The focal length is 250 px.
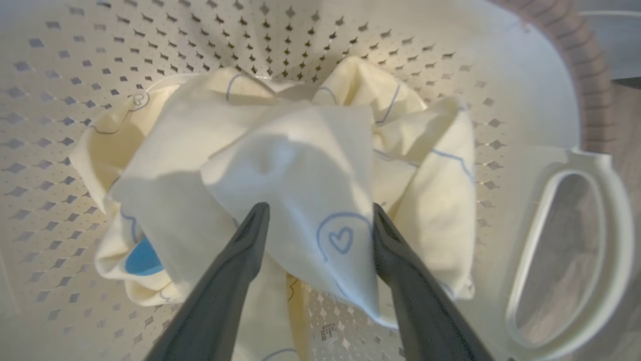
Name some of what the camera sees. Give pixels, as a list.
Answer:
- clothes (280,160)

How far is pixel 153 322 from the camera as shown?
17.9cm

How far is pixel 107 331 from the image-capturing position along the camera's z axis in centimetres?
15.4

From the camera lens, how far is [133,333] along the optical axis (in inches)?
6.48

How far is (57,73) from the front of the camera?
0.411 feet

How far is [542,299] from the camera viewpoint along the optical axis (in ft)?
0.346

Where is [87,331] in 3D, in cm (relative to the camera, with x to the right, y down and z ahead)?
(-14.6, 9.8, 14.6)

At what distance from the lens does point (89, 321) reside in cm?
14.9

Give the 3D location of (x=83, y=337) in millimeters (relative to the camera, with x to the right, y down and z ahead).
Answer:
(-146, 99, 142)

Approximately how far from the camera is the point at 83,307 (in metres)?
0.151

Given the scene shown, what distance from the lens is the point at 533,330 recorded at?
0.107m
